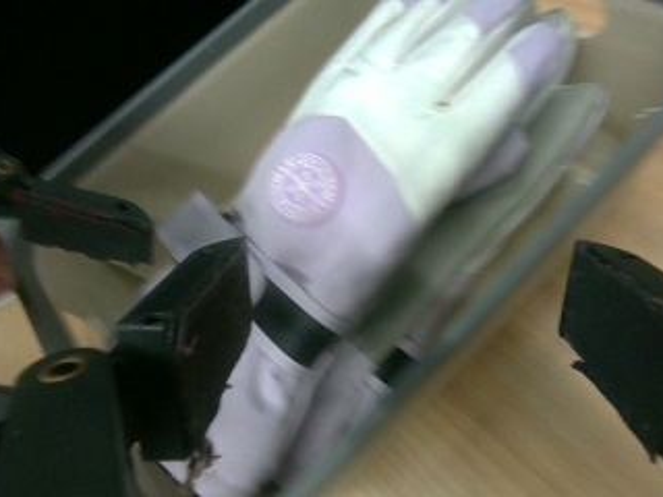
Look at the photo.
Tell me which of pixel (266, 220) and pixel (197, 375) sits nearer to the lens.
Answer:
pixel (197, 375)
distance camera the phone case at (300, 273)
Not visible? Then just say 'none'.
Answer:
none
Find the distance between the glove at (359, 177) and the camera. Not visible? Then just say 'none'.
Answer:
17.8 centimetres
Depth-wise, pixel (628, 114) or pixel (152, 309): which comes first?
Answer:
pixel (152, 309)
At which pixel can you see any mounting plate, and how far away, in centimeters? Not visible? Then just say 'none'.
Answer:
none
